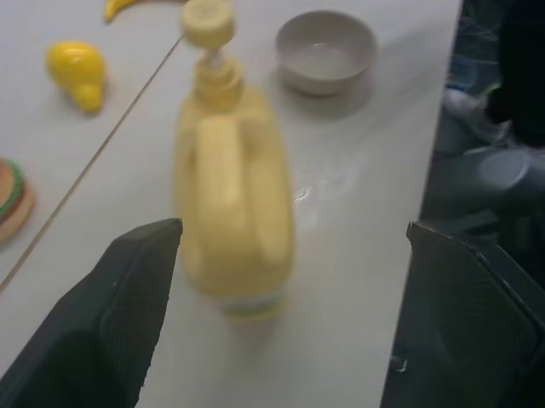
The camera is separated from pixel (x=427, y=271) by 8.9 centimeters.
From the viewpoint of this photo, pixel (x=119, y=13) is 45.0 centimeters away.
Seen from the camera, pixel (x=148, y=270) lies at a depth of 7.4 centimeters.
